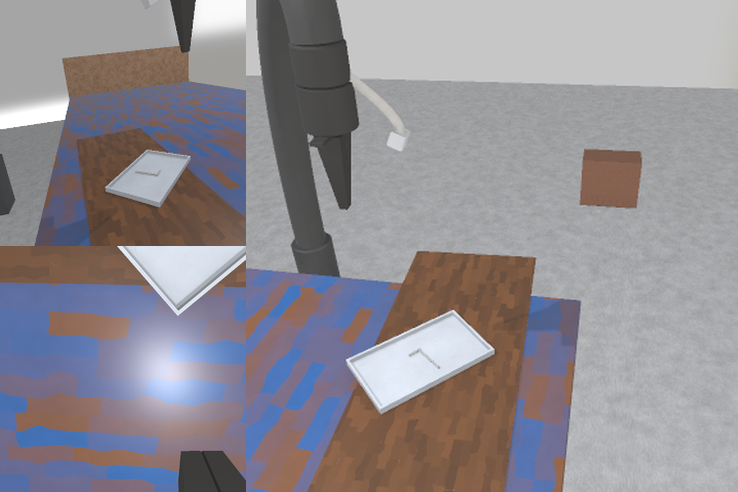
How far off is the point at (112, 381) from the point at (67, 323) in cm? 9.7
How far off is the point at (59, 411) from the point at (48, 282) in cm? 17.4
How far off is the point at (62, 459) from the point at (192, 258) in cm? 32.9
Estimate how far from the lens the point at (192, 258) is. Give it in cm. 35.6
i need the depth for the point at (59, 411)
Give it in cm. 44.8
